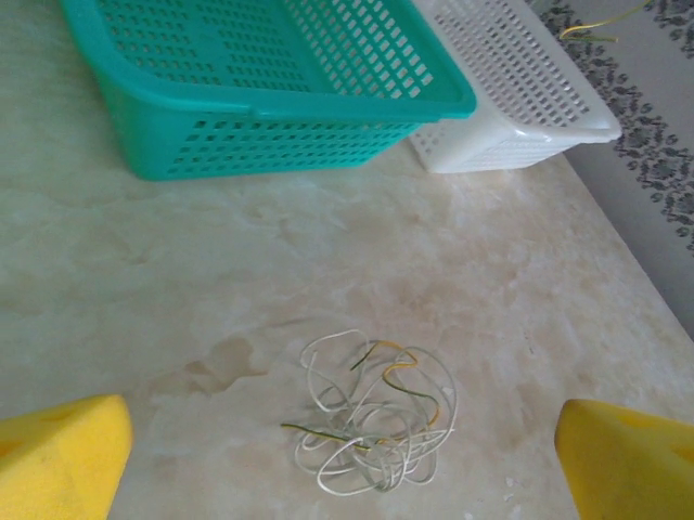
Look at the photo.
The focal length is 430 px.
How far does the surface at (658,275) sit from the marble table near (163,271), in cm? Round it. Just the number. 69
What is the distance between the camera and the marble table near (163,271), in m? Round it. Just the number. 0.24
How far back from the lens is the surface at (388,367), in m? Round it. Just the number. 0.29
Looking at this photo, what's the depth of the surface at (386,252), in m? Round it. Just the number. 0.34
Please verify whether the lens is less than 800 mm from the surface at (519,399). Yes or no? Yes.
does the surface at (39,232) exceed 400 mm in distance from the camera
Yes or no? No.
